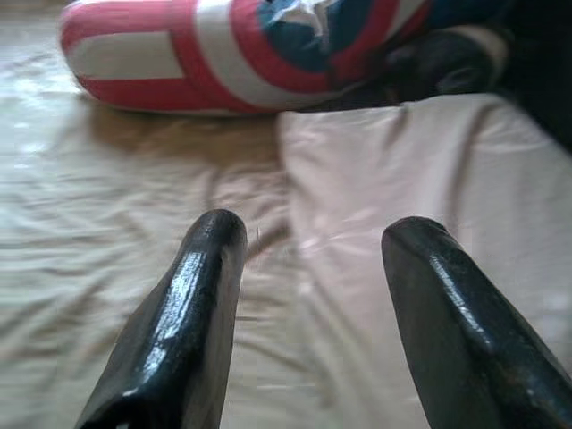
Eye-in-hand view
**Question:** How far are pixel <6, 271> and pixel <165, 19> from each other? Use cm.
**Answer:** ~45.1cm

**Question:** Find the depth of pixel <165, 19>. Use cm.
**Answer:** ~60.2cm

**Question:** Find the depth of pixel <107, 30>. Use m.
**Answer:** ~0.615m

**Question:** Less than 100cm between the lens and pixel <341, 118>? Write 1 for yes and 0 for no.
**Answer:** 1

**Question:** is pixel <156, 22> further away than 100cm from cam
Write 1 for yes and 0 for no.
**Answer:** 0

